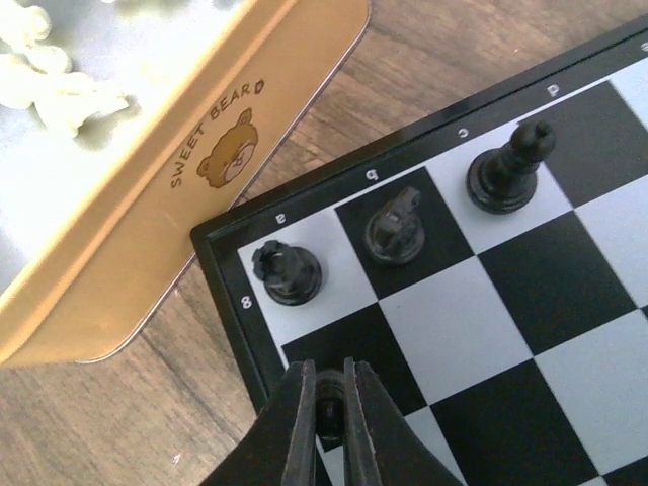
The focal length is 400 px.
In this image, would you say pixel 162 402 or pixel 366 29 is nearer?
pixel 162 402

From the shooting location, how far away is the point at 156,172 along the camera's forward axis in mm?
101

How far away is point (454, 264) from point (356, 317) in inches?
1.27

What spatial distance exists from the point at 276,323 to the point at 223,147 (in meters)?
0.056

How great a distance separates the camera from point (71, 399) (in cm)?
13.7

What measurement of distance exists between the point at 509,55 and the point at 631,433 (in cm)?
12.7

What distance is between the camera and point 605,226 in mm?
112

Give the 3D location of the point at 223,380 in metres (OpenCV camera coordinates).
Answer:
(-0.033, 0.046, 0.132)

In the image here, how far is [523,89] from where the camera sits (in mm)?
125

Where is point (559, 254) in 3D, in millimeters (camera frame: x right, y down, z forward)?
(68, 3, 112)

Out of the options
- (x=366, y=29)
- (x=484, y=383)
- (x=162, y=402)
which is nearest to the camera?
(x=484, y=383)

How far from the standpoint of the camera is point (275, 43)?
4.40 inches

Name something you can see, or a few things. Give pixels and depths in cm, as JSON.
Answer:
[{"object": "tan tin", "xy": [203, 152], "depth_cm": 11.3}, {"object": "rook", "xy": [289, 272], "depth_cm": 9.6}, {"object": "bishop", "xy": [509, 168], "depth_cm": 9.9}, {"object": "knight", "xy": [396, 226], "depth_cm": 8.8}]

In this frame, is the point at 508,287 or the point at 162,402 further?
the point at 162,402

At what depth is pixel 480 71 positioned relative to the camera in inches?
5.73

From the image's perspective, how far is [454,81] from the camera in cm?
14.6

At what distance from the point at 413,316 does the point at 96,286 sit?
88 mm

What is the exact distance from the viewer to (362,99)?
0.149 m
